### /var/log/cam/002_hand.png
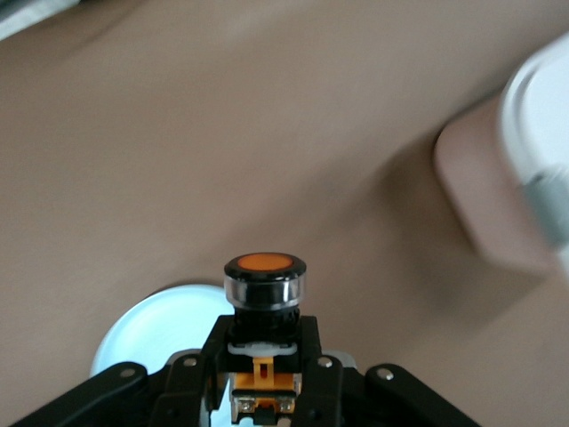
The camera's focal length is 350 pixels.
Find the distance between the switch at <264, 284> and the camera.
12.6 cm
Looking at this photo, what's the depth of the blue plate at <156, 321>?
35.4 cm
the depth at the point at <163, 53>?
37.2 cm
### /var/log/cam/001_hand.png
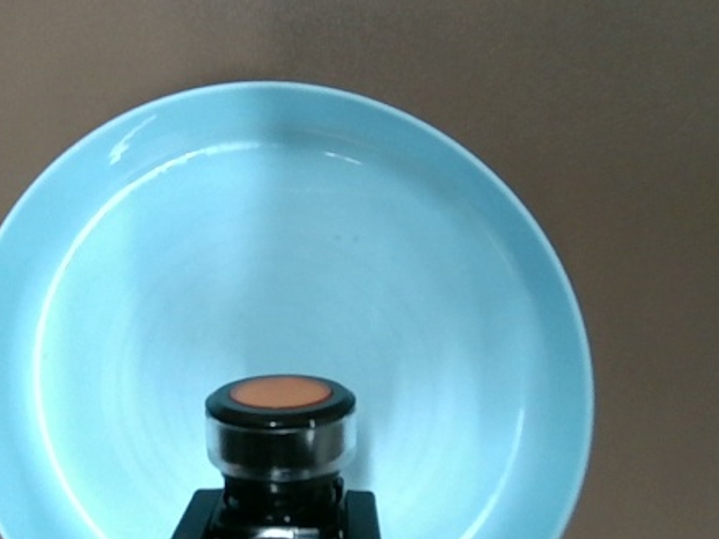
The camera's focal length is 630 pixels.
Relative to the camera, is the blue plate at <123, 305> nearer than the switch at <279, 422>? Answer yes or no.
no
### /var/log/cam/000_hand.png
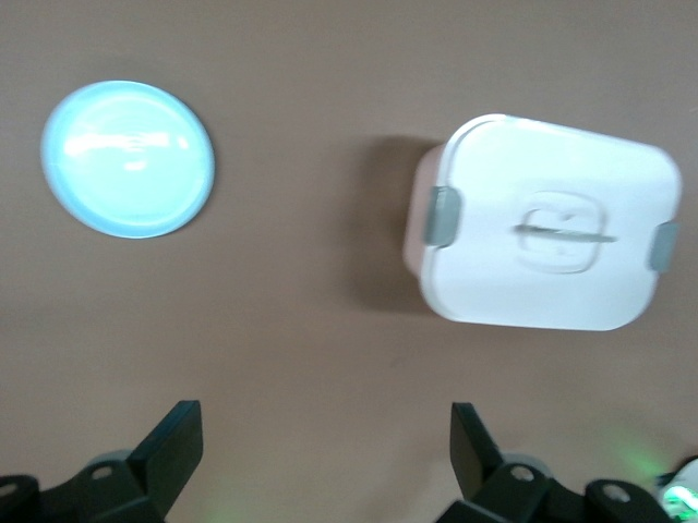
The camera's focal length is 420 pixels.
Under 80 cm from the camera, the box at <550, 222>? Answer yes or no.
yes
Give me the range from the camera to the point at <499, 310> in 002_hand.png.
45.4 cm
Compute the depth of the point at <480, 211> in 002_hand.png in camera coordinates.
38.8 cm
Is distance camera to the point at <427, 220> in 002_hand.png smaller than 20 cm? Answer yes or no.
no
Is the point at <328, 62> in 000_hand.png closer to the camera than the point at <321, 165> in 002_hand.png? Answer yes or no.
no
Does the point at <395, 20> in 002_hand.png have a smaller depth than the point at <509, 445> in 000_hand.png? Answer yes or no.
yes
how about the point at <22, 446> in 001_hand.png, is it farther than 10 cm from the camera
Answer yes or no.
yes
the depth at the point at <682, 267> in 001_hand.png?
19.8 cm
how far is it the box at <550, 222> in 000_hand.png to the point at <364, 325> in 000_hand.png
29.3 cm
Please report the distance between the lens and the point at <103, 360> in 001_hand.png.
19.2 cm
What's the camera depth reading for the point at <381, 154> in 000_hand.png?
58.9 cm
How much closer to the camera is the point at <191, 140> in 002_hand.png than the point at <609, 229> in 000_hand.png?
14.0 cm
